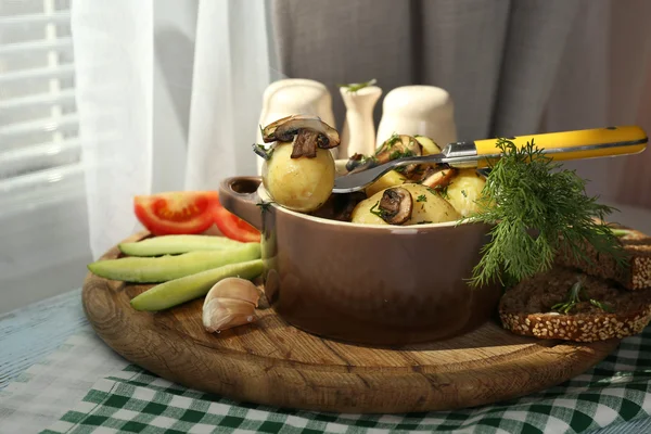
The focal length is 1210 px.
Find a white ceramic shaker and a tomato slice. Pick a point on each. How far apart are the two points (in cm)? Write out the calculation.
White ceramic shaker: pixel (295, 104), depth ≈ 82.1 cm
Tomato slice: pixel (177, 212), depth ≈ 80.8 cm
Difference across the image ≈ 10.7 cm
Depth difference = 82.1 - 80.8 = 1.3 cm
Distance = √(difference across the image² + depth difference²) = √(10.7² + 1.3²) = 10.8 cm
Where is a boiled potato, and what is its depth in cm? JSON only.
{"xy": [420, 209], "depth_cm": 64.0}
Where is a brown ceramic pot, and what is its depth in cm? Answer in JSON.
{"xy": [365, 272], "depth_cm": 63.7}
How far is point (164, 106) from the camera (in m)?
0.860
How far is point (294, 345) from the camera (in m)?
0.654
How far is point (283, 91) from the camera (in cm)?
83.1
